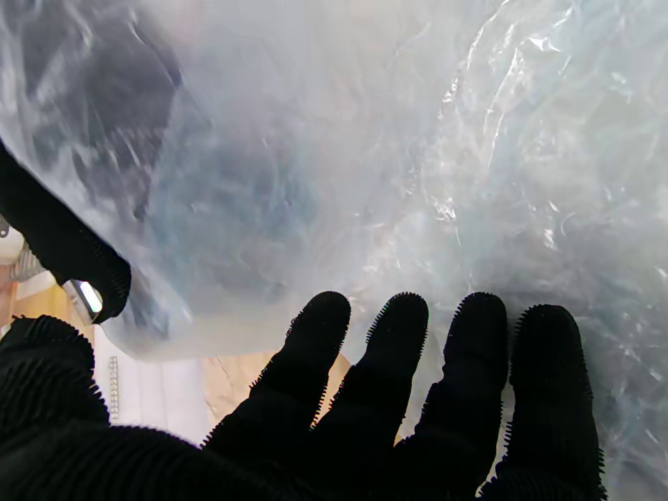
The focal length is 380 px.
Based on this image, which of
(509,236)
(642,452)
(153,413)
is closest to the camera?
(642,452)

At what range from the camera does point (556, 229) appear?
11.9cm

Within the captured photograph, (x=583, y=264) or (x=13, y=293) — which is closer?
(x=583, y=264)

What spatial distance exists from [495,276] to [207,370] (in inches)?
15.79

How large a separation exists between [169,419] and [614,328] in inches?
18.27

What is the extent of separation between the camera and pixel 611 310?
0.362 ft

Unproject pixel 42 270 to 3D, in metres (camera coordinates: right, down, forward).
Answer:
(-0.390, 0.027, 0.490)

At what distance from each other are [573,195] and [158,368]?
491 mm

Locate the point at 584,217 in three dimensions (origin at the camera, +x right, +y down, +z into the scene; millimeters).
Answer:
(73, -9, 114)

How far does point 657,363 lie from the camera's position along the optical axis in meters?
0.103

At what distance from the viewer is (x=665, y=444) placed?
0.325ft

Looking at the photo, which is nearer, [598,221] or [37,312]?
[598,221]

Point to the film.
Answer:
[439,173]

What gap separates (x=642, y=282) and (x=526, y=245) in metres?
0.032

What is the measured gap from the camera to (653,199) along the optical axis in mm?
105

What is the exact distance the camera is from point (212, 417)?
425 millimetres

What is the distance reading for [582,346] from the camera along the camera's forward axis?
0.378 feet

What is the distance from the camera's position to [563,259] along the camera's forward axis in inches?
4.67
